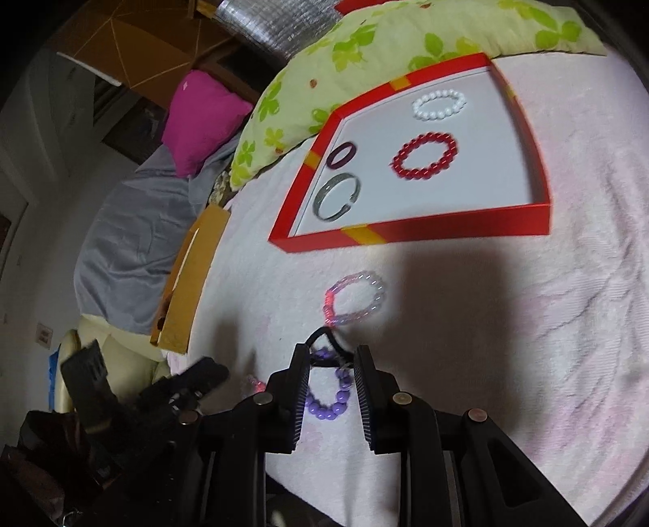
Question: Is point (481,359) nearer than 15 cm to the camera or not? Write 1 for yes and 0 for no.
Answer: 1

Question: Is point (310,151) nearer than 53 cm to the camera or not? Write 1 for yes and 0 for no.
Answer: 1

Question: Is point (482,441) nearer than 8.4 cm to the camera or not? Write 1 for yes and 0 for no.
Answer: 1

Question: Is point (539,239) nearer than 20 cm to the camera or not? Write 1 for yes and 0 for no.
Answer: 1

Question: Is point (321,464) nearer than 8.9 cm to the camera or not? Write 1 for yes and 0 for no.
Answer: 0

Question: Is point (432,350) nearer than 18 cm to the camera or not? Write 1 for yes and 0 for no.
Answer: 1

